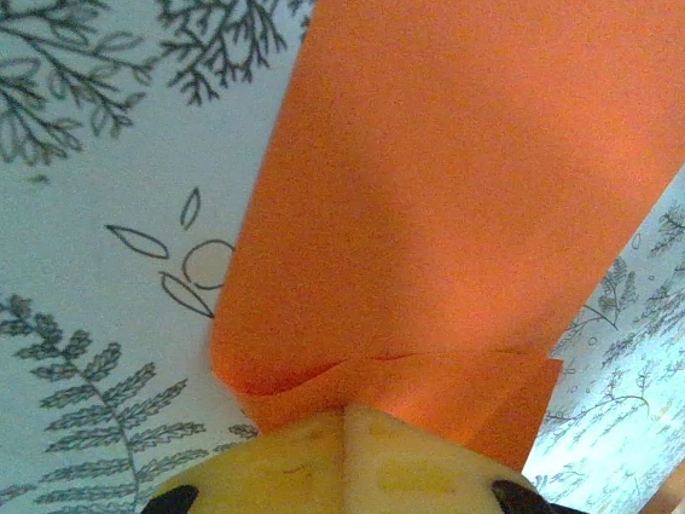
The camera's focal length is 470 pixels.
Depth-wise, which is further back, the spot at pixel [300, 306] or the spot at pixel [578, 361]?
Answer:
the spot at pixel [578, 361]
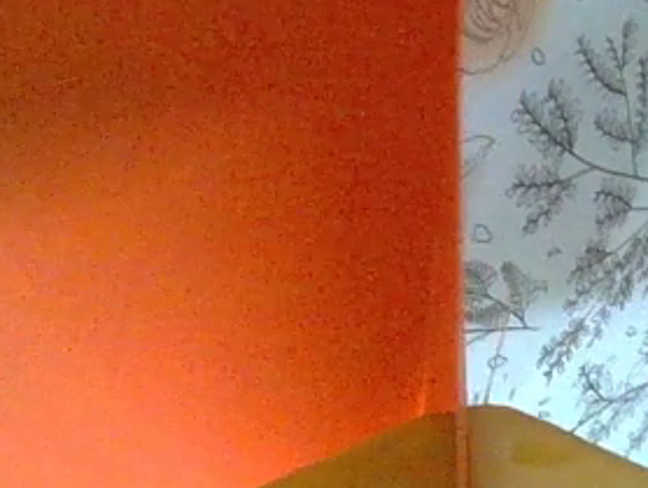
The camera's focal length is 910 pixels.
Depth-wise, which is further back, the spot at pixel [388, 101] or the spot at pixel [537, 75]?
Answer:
the spot at pixel [537, 75]
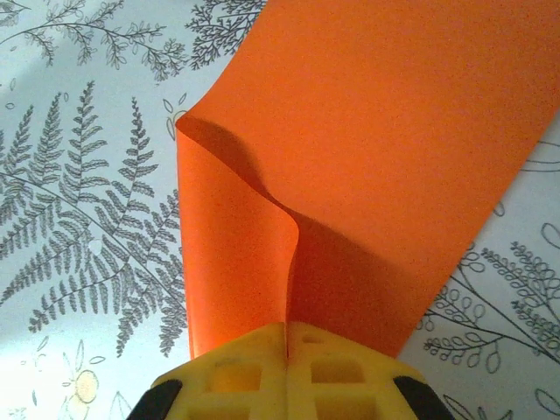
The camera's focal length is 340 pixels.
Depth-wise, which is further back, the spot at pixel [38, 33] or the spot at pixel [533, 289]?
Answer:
the spot at pixel [38, 33]
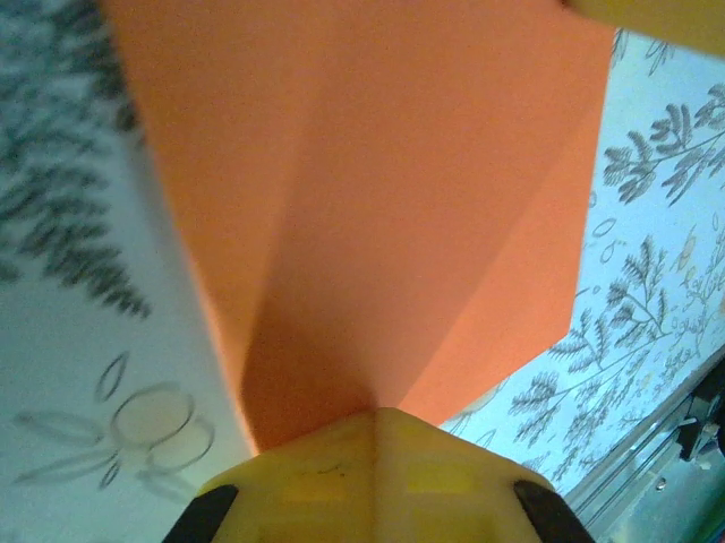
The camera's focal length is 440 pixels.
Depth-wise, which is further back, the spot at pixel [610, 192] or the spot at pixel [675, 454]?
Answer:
the spot at pixel [675, 454]
